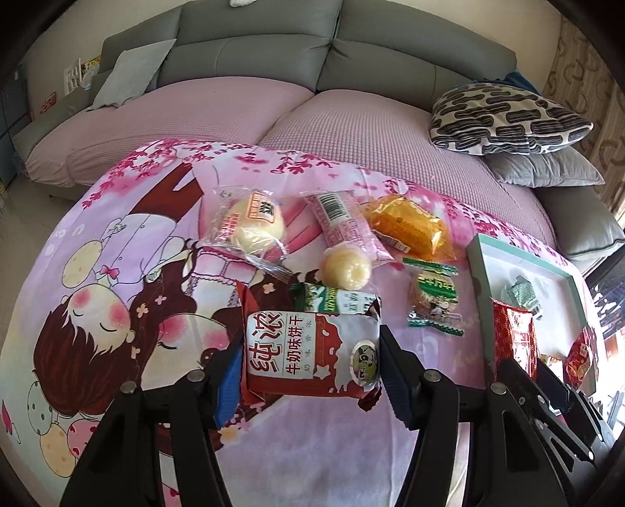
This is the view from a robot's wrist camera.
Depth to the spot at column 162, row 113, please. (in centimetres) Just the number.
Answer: 45.2
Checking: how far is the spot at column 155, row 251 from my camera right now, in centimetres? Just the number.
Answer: 20.2
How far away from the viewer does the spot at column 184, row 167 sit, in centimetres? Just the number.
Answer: 28.1
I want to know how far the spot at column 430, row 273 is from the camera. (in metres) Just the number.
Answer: 0.211
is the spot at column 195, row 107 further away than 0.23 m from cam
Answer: Yes
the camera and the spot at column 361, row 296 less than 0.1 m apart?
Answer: No
